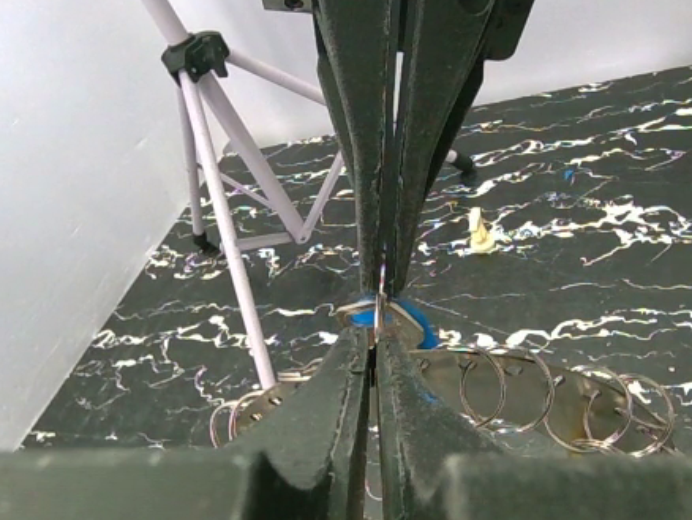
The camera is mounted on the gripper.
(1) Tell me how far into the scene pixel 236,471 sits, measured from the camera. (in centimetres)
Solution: Pixel 236,471 sits about 4.0 cm away.
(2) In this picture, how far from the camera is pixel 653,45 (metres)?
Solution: Somewhere near 0.711 m.
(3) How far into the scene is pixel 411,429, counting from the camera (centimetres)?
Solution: That's 8.6 cm.
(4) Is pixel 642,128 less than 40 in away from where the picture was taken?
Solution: yes
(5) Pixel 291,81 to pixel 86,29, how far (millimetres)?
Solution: My estimate is 377 mm.
